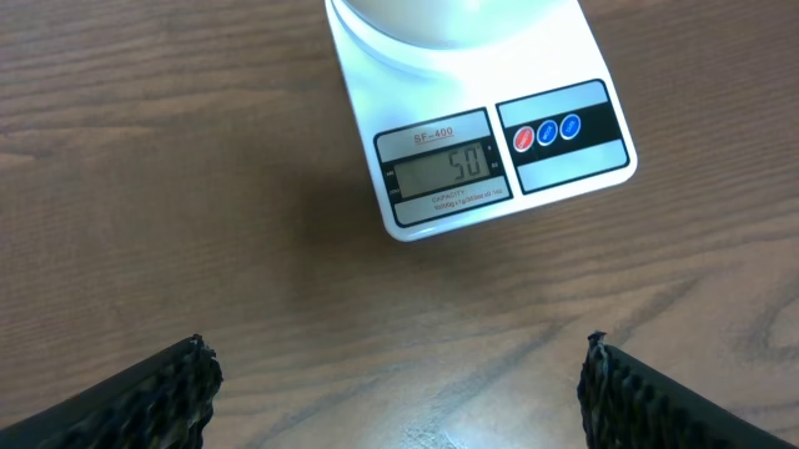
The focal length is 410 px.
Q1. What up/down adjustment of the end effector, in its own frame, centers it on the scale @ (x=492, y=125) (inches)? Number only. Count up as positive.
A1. +0.9

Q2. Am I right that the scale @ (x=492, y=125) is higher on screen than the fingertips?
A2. yes

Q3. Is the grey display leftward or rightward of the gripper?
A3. right

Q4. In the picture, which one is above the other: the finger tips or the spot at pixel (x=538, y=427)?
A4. the finger tips

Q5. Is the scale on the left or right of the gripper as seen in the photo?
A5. right

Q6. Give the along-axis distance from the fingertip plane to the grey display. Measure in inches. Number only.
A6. 5.8

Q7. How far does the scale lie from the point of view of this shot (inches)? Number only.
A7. 9.1

